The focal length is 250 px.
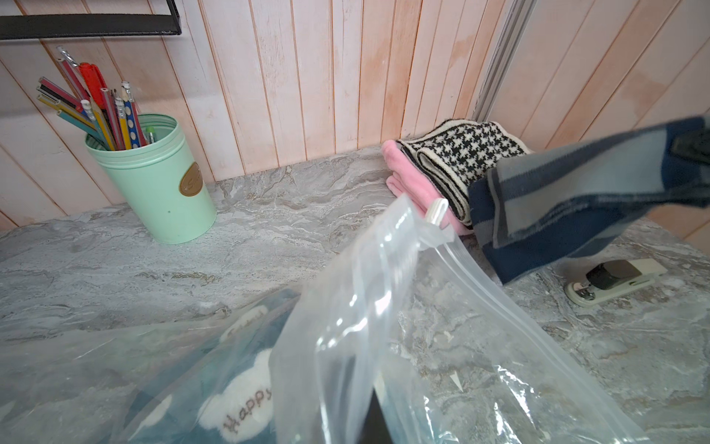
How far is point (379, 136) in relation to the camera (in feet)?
2.082

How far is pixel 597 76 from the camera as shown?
0.513 meters

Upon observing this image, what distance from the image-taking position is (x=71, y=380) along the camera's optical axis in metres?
0.270

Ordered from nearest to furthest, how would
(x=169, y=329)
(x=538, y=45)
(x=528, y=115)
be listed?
(x=169, y=329), (x=538, y=45), (x=528, y=115)

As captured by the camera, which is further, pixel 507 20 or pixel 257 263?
pixel 507 20

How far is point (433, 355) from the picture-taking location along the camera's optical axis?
302 mm

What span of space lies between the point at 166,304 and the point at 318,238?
0.223 metres

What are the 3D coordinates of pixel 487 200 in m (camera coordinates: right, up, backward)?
(0.202, 0.036, -0.361)

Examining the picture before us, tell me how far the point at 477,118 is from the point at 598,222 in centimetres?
59.0

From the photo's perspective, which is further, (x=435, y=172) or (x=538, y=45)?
(x=538, y=45)

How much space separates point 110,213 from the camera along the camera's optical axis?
0.434m

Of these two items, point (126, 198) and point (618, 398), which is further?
point (126, 198)

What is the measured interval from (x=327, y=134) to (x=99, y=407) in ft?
1.735

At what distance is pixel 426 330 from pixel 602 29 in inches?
25.74

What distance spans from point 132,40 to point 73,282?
0.327 meters

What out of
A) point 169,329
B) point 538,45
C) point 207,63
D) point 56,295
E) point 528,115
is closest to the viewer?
point 169,329

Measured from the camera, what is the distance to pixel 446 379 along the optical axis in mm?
285

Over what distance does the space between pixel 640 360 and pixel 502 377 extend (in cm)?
18.3

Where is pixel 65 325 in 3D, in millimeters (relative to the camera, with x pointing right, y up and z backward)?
(-352, -114, -308)

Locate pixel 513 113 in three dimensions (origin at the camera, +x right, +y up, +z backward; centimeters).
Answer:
(44.9, 29.0, -67.6)

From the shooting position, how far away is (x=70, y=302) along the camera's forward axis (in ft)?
1.072

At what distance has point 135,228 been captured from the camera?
0.411 metres

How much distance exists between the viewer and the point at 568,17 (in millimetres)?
528
